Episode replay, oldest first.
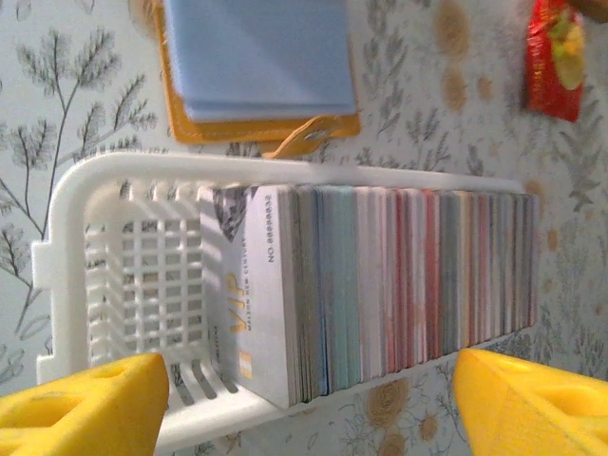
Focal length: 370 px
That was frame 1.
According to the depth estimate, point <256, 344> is 14.9 cm from the camera.
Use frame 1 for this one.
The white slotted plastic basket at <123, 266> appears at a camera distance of 15.8 cm.
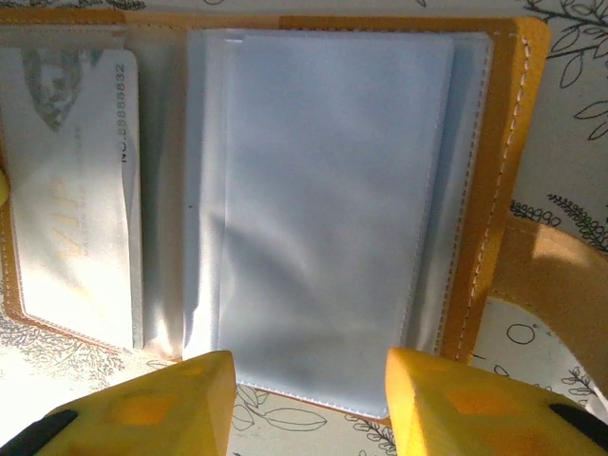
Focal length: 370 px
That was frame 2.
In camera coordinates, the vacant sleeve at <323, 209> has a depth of 9.1 cm.
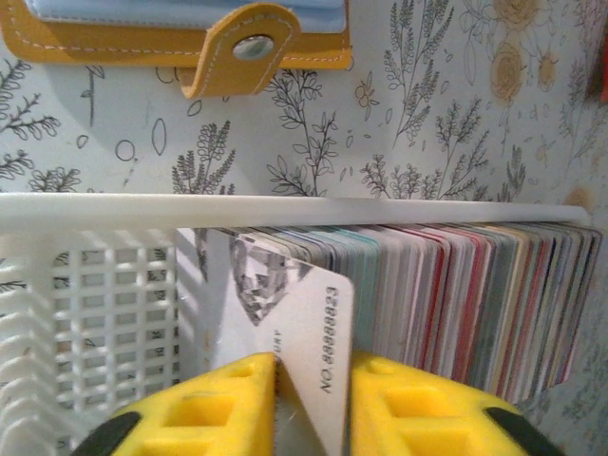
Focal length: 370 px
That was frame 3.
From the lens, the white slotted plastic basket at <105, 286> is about 12.0 cm away.
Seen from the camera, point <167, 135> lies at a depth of 12.0 cm.
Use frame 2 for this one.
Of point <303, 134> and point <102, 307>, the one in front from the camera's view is point <303, 134>.
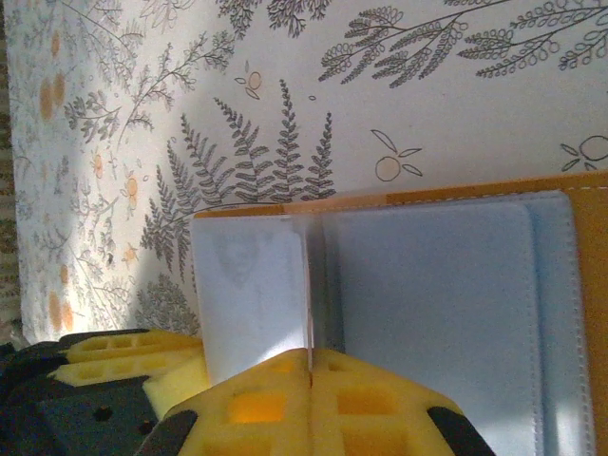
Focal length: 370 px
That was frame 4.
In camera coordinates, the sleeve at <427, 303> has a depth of 10.2 cm.
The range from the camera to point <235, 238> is 14.5 cm.
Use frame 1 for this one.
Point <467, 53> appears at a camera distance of 27.2 cm.
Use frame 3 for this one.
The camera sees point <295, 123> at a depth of 14.2 cm.
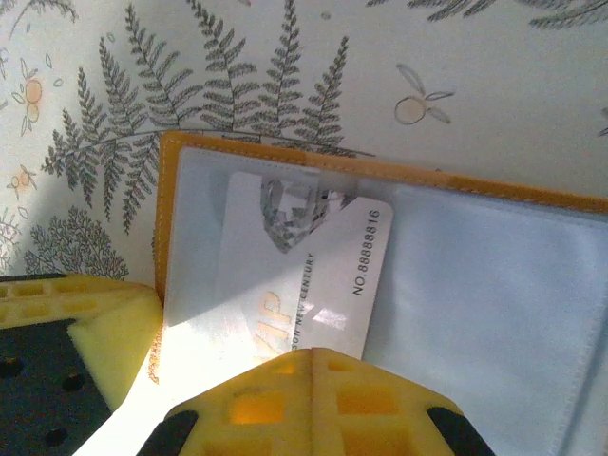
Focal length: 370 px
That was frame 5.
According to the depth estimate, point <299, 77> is 12.0 cm from the camera.
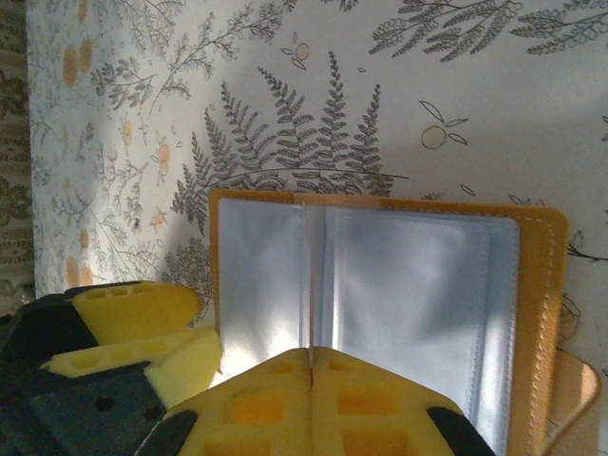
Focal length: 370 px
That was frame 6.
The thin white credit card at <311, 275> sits 15.3 cm from the camera.
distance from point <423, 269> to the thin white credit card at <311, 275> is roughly 4.8 cm
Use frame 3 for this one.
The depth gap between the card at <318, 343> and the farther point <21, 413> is 4.1 cm.
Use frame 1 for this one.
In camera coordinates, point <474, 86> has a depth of 27.9 cm.
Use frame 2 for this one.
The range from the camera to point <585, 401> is 9.3 cm.
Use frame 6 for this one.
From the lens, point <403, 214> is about 12.7 cm away.
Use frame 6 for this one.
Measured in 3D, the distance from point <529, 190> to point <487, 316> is 3.9 cm.
